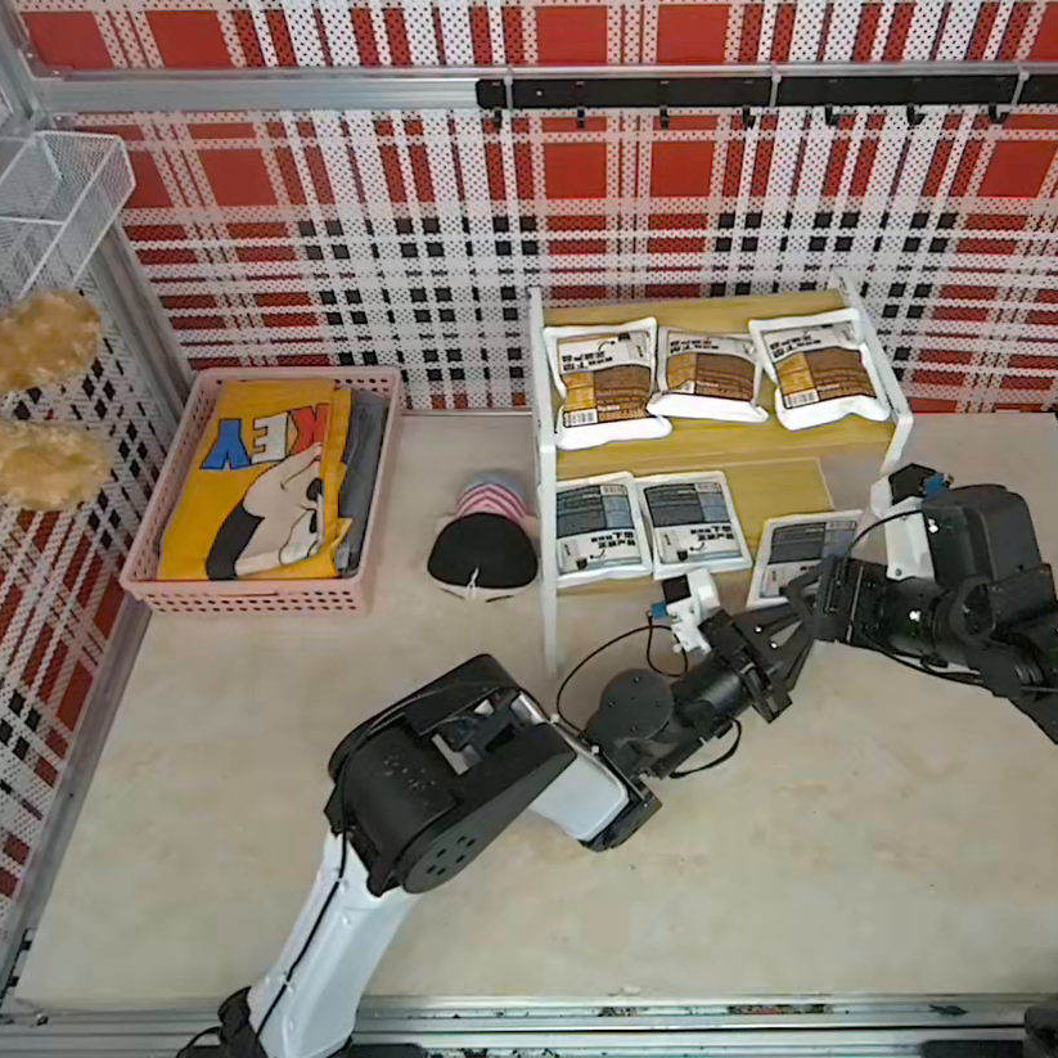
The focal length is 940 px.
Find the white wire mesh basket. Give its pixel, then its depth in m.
(41, 220), 0.793 m
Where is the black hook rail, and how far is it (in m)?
(825, 93), 0.928 m
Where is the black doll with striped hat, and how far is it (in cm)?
(485, 553), 99.9 cm
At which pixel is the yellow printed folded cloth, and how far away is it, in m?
(261, 494), 1.063 m
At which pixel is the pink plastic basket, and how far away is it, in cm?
(265, 496), 106.3 cm
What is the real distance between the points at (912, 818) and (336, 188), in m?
0.882
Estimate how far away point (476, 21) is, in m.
0.885
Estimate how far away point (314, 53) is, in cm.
90.5
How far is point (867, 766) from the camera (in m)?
0.936
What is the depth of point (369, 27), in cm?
88.9
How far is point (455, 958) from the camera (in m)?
0.828
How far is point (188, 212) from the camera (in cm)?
104.5
